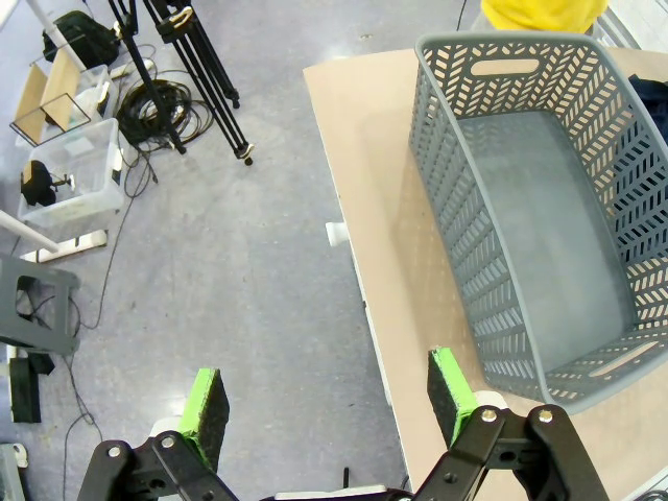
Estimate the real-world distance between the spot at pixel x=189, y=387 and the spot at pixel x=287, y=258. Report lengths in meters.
Approx. 0.55 meters.
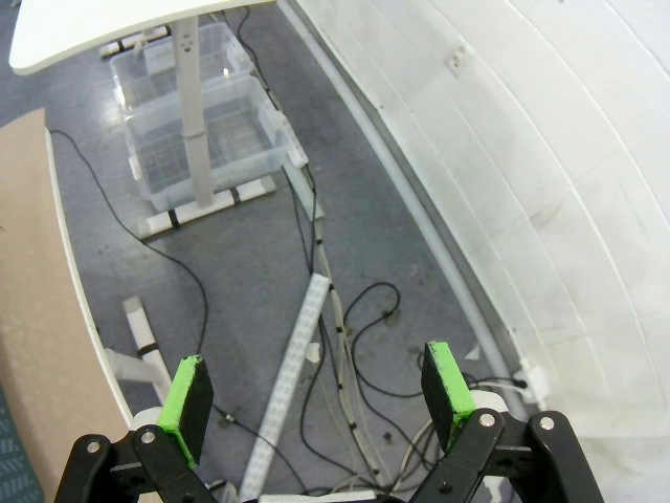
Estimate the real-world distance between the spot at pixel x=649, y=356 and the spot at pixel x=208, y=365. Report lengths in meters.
Approx. 1.28 meters.
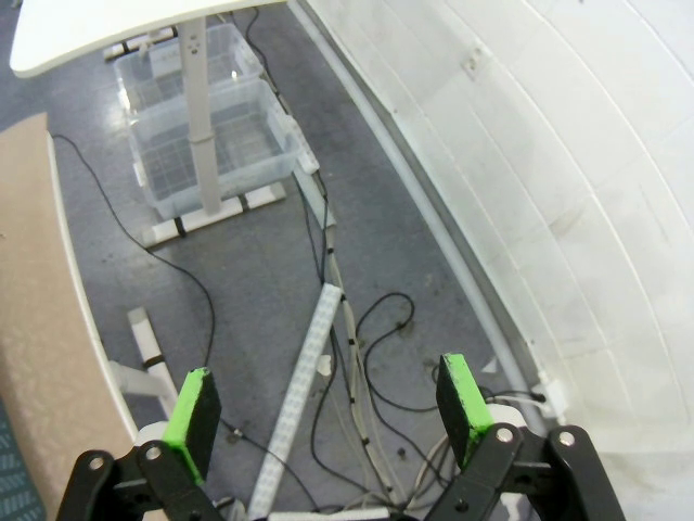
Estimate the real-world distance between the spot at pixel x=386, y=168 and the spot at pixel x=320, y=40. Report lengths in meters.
Approx. 0.74 meters.
